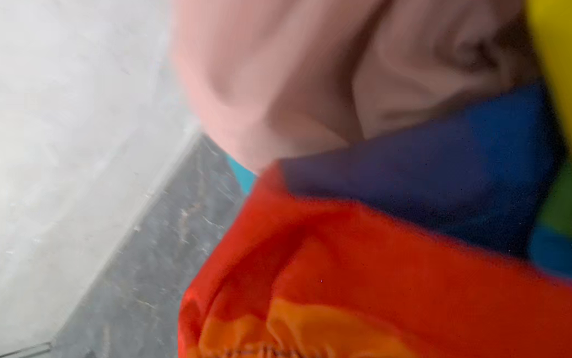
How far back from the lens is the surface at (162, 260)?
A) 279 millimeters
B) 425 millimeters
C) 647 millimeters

B

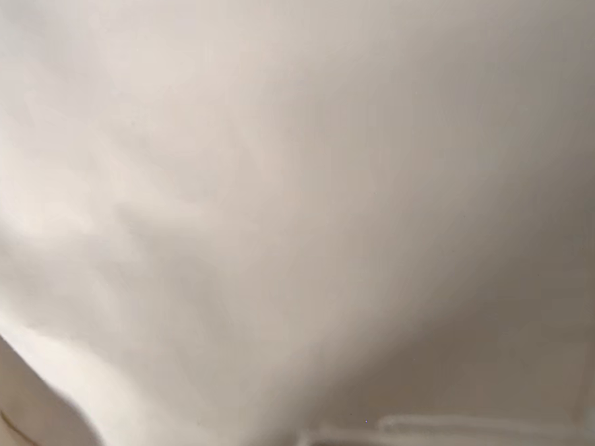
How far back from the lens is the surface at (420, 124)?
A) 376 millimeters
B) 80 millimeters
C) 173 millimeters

B

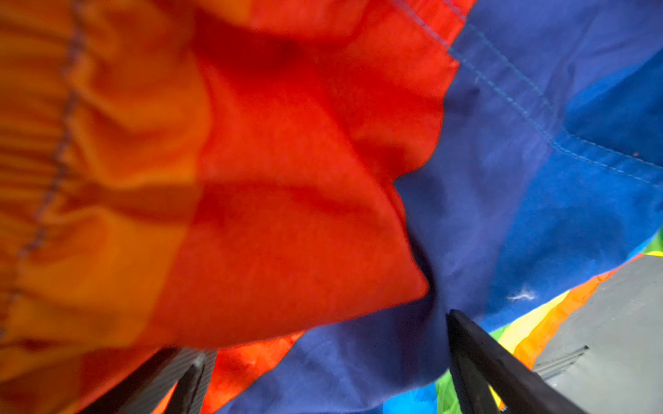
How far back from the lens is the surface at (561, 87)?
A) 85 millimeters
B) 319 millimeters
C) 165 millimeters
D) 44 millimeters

A

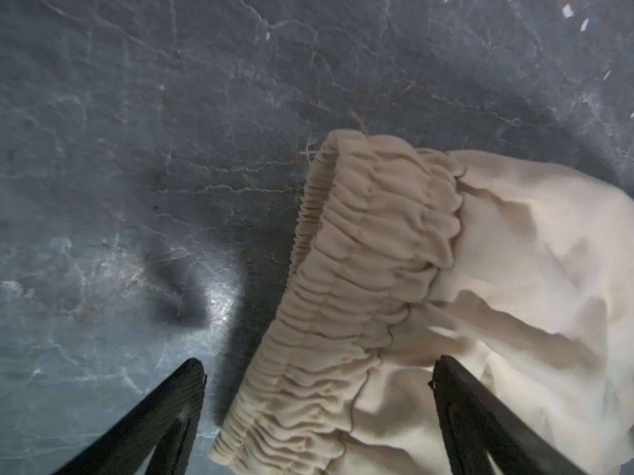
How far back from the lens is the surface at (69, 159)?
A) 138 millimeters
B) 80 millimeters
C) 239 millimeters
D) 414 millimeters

B

